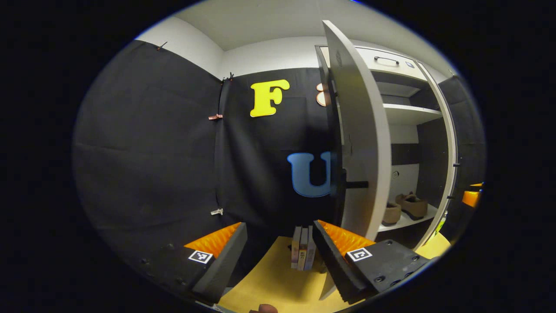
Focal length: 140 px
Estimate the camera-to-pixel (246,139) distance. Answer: 932 mm.
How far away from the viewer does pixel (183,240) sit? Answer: 477 mm.
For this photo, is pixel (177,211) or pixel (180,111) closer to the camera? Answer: Pixel (177,211).
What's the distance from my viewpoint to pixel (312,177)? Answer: 886 mm.
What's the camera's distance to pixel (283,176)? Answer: 910 mm.
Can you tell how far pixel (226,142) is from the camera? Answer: 901 mm.
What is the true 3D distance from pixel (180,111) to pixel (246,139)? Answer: 494 mm.
